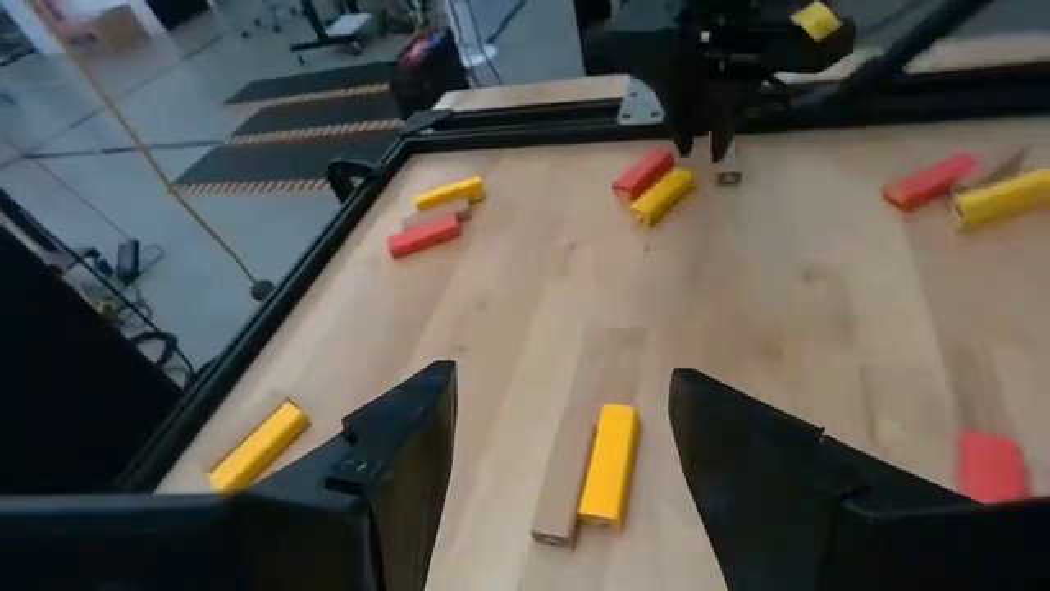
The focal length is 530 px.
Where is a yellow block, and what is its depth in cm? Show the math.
Pixel: (611, 463)
Endpoints: (588, 459), (631, 467)
Span in pixels = √((631 − 588)² + (467 − 459)²) = 44 px
Physical span ≈ 2.6 cm
Distance = focal length × physical span ÷ span in pixels = 530 × 2.6 ÷ 44 = 31.3 cm
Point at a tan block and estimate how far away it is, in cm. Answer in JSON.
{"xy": [558, 496], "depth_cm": 31.4}
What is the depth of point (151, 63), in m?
4.899
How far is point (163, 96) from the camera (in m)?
4.297
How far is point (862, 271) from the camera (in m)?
0.400
